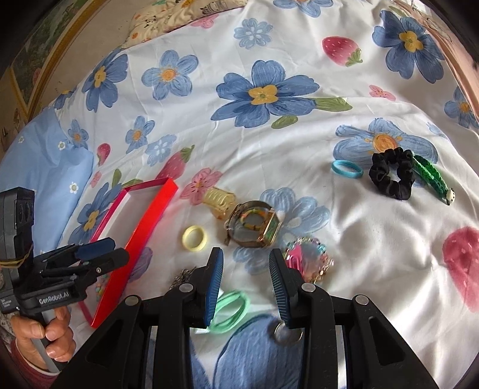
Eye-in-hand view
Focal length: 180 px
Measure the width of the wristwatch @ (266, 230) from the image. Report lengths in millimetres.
66 millimetres
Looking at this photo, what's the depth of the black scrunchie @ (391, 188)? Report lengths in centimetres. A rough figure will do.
15 centimetres
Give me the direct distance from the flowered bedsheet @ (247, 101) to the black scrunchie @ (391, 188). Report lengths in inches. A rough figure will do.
16 inches
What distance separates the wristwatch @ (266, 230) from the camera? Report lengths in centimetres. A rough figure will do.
19 centimetres
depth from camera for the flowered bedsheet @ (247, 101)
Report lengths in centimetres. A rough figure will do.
43 centimetres
